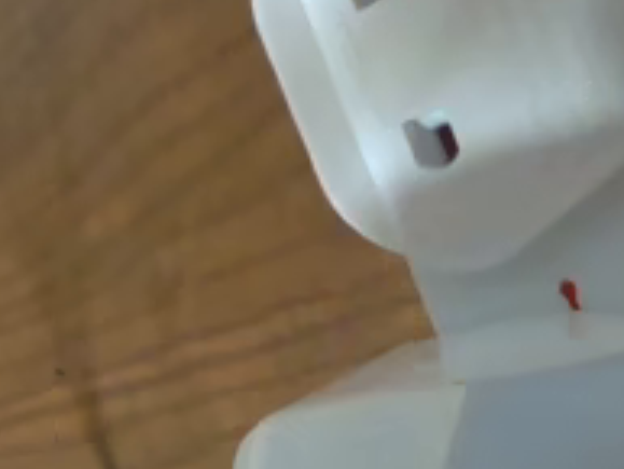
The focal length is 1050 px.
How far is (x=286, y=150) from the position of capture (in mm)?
168

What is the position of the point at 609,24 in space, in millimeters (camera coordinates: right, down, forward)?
(26, -18, 91)

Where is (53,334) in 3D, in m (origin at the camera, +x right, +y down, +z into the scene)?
(-0.054, 0.022, 0.232)

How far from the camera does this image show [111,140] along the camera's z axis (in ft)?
0.648

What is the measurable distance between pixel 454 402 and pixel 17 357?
177 mm

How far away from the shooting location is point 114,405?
0.735 feet

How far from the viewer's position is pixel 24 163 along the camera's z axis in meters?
0.220

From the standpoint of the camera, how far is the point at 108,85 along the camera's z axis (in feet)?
0.636

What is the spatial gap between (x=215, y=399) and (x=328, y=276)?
0.044 meters

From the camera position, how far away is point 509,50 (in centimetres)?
10.0

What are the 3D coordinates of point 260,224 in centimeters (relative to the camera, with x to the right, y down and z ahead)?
(-0.8, -0.1, 17.8)

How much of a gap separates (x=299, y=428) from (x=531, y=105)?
1.51 inches

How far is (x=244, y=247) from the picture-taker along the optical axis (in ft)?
0.596

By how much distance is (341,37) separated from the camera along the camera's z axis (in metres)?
0.114

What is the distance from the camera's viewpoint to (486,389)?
8.6 cm

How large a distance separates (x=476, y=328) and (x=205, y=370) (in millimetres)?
94

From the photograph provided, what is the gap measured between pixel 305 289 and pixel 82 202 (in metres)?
0.058
